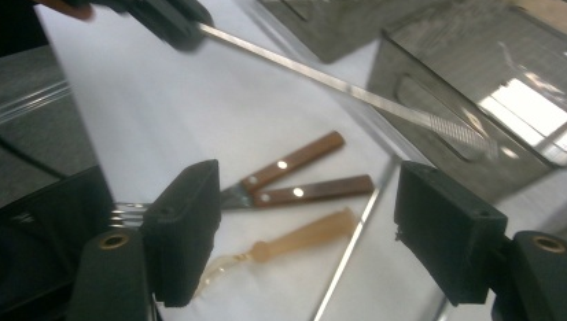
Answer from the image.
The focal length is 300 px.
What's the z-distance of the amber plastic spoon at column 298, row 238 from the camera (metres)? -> 0.216 m
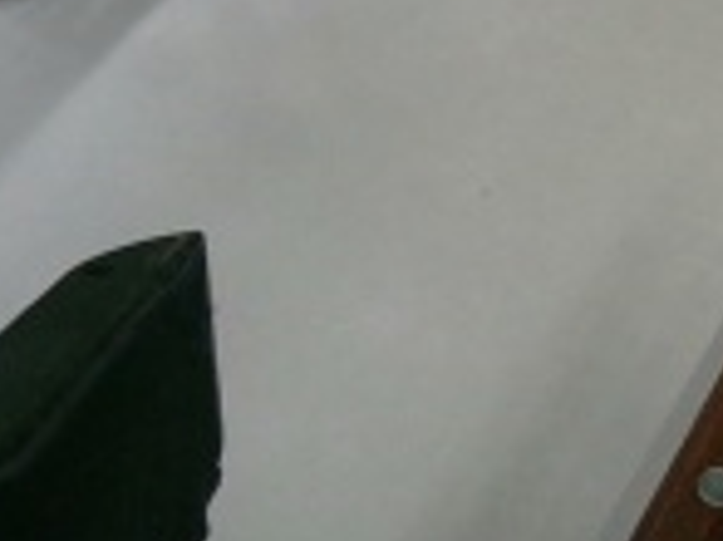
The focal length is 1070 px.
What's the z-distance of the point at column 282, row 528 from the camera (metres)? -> 0.166 m
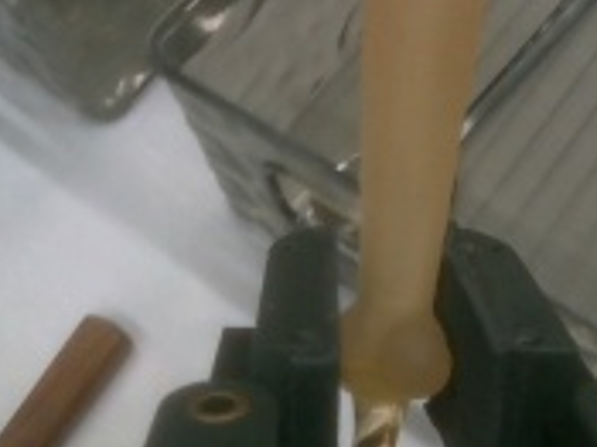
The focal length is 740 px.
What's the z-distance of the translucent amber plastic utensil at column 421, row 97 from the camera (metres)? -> 0.080 m
